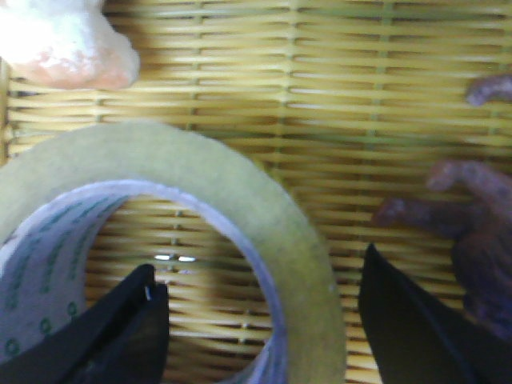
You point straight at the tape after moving 5.3 cm left and 3.3 cm up.
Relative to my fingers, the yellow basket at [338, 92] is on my right.
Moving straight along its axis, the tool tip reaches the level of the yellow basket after 4.5 cm.
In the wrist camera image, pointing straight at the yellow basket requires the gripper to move up.
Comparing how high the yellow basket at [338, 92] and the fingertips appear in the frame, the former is higher.
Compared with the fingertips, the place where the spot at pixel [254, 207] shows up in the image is higher.
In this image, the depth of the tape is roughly 10.4 cm.
